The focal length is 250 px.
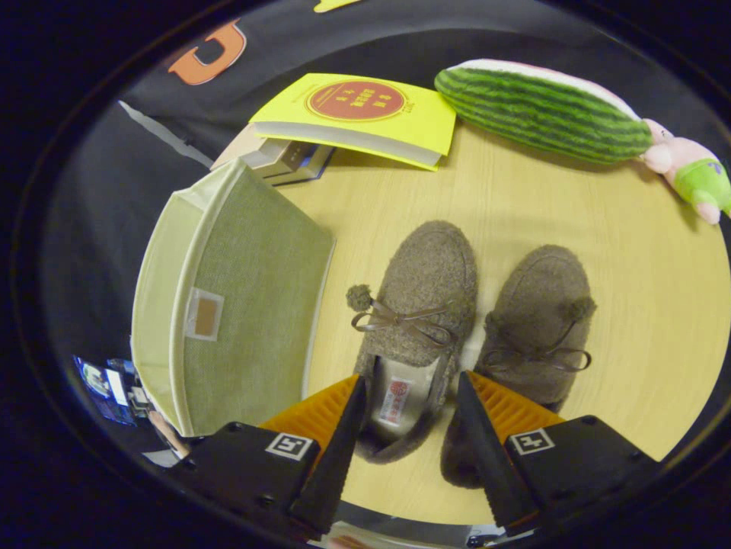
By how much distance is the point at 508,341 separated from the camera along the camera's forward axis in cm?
13.4

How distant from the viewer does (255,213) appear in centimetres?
20.3

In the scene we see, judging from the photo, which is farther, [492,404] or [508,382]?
[508,382]

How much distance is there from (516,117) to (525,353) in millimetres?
276

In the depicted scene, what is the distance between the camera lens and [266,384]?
0.223 meters

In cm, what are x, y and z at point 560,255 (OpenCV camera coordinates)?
(14.2, -1.8, 14.4)

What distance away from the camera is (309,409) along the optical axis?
10.0 centimetres

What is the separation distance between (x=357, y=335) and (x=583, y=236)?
0.929ft

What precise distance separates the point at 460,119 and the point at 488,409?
0.448 meters

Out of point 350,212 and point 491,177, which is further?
point 350,212

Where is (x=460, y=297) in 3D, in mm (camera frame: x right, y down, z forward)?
(67, 19, 167)

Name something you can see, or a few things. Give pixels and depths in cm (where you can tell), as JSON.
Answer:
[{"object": "plush watermelon slice", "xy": [541, 107]}, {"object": "yellow book", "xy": [362, 114], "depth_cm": 25.9}, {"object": "wooden table", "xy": [643, 305]}, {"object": "nearer-to-box slipper", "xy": [422, 290], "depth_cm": 17.5}, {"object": "green fabric storage box", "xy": [247, 305], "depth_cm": 20.7}]

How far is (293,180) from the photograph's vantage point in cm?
39.4

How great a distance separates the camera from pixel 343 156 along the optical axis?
1.268 ft

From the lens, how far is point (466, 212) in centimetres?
26.1

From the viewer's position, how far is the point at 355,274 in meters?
0.293

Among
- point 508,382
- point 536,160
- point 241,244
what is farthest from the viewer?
point 536,160

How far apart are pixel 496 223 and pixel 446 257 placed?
0.112 metres
